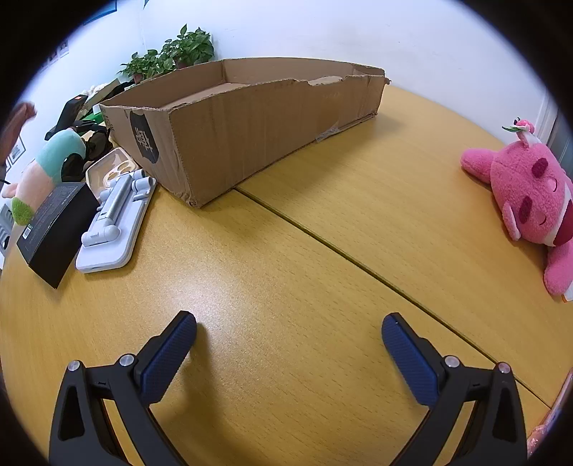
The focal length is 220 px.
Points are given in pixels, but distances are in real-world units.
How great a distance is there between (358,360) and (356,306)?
0.03 meters

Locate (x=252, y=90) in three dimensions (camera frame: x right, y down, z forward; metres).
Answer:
(-0.025, -0.109, 0.123)

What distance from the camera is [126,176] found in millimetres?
164

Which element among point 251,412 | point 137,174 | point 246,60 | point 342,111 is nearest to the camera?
point 251,412

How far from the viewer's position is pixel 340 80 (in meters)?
0.18

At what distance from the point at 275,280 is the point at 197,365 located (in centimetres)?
6.7

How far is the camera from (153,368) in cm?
6.2

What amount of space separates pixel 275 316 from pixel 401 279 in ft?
0.27

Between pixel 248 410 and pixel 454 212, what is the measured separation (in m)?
0.23

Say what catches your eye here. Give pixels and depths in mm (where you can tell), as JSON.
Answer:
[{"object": "cardboard box", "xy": [251, 125], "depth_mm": 145}, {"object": "pink plush", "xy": [530, 194]}]

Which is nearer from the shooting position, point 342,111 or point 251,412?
point 251,412

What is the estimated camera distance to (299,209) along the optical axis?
16.4cm

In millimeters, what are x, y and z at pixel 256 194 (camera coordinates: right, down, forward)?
(-25, -44, 175)

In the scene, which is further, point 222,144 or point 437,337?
point 222,144

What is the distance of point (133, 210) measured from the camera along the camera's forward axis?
0.495ft

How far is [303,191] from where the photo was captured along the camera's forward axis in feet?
0.58

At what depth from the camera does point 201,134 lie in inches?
4.64

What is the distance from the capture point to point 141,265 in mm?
134
